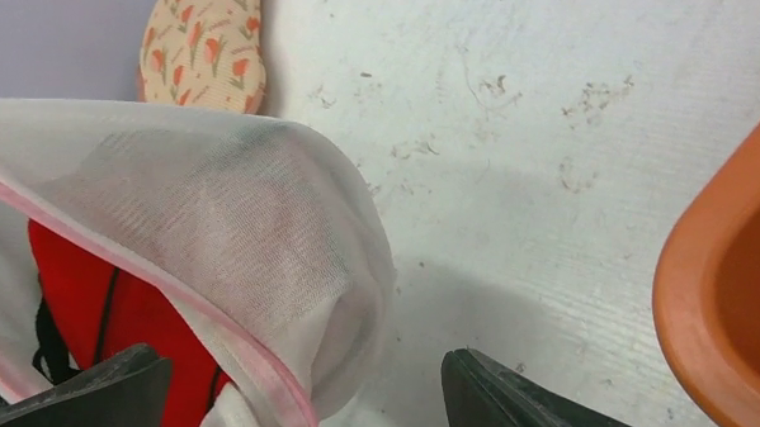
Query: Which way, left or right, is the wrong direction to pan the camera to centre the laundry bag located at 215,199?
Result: Right.
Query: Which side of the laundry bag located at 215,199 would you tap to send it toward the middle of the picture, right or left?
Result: Left.
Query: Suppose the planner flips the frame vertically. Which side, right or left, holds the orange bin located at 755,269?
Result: Right.
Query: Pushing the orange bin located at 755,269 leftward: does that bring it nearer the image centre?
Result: Yes.
